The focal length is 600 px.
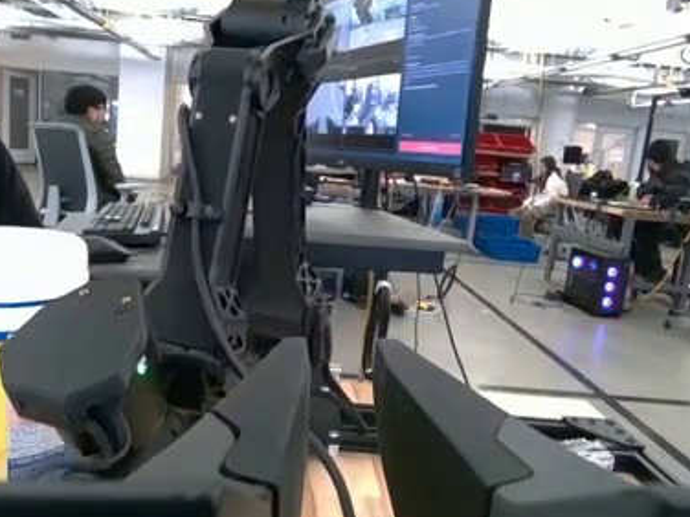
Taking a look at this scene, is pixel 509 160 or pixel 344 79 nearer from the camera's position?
pixel 344 79

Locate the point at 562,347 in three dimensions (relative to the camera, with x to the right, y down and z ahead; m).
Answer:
(1.366, 0.566, 3.924)

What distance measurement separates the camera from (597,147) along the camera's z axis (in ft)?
18.654

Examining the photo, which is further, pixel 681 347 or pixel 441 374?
pixel 681 347

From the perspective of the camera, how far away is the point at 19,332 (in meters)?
0.258

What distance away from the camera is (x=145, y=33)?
4948 millimetres

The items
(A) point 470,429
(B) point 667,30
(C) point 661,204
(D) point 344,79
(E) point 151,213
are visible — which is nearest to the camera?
(A) point 470,429

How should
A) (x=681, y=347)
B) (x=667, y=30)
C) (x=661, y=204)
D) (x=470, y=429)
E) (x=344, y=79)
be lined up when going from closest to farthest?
(x=470, y=429) → (x=344, y=79) → (x=681, y=347) → (x=661, y=204) → (x=667, y=30)

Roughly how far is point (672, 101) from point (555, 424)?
5.575 metres

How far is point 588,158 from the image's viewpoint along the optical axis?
5671 millimetres

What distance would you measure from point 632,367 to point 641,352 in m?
0.355

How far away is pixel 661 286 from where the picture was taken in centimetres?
494.4

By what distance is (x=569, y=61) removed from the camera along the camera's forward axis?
5.498 m

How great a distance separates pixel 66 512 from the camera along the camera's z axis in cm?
3.3

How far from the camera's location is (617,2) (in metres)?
5.200

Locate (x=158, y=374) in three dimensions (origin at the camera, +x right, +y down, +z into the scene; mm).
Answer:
(-96, 60, 297)

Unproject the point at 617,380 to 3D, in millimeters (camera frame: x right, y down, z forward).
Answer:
(1507, 682, 3473)

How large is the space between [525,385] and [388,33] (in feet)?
8.420

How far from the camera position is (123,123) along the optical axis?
5094mm

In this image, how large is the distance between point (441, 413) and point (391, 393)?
17 millimetres

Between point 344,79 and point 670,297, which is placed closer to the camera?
point 344,79

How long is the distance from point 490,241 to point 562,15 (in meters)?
2.059

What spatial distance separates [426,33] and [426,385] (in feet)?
3.095
